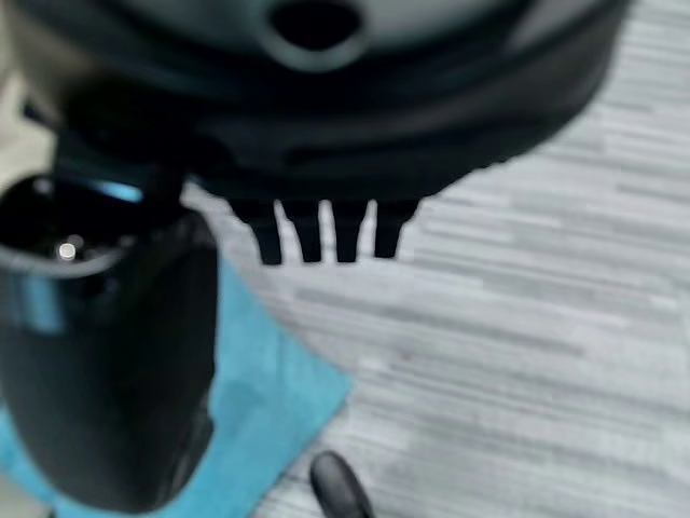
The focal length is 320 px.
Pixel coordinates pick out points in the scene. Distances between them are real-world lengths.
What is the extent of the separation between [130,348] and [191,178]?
0.04 meters

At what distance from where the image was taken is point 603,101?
84.2 cm

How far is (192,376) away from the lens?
8.8 cm

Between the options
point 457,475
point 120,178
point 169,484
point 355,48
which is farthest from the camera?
point 457,475

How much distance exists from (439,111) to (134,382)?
83 millimetres

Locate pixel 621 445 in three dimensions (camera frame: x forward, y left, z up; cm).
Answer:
(51.6, -45.3, -28.3)

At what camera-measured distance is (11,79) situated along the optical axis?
0.30 meters

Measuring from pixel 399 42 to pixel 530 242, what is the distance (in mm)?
763

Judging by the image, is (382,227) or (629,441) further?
(629,441)

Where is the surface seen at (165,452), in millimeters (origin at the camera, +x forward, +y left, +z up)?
(90, 49, -51)

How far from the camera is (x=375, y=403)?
56.6 cm

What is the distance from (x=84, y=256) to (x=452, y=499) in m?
0.61

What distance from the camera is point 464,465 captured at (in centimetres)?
51.8

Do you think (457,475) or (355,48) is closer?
(355,48)

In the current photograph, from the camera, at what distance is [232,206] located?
4.10 inches

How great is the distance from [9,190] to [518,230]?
31.12 inches

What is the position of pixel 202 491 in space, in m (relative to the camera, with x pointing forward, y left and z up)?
(0.398, 0.174, -0.273)

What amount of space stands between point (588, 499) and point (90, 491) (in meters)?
0.67

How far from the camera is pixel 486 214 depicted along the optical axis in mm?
728

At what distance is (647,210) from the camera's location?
0.71m

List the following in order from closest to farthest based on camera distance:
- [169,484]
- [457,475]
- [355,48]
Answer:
[355,48]
[169,484]
[457,475]

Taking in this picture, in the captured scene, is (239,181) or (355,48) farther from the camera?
(239,181)

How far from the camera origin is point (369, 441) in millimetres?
541
